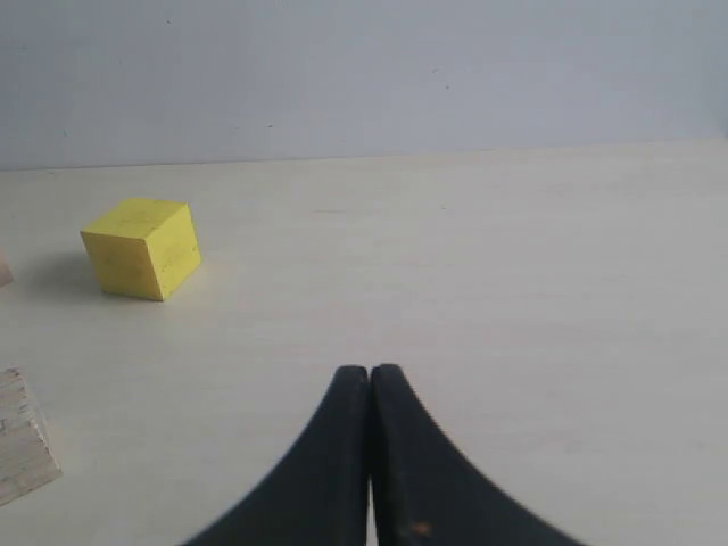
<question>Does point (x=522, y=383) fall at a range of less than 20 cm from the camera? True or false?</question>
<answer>false</answer>
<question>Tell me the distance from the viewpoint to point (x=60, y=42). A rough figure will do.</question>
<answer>63 cm</answer>
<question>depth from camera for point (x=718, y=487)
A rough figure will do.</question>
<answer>30 cm</answer>
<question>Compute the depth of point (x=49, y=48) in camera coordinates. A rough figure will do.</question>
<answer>64 cm</answer>
